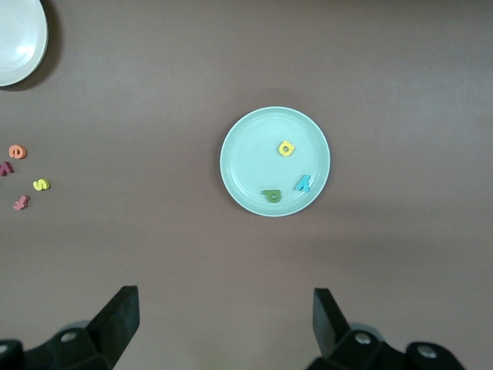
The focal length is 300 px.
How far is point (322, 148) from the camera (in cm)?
53.9
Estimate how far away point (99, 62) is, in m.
0.529
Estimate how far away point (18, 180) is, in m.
0.566
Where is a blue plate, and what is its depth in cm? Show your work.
Location: (260, 166)
Opposite edges: (236, 200), (313, 122)
Span in pixels = sqrt((313 - 236)^2 + (200 - 122)^2) = 110 px
Physical span ≈ 19.9 cm
Distance = focal length * physical span / span in pixels = 300 * 19.9 / 110 = 54.3 cm
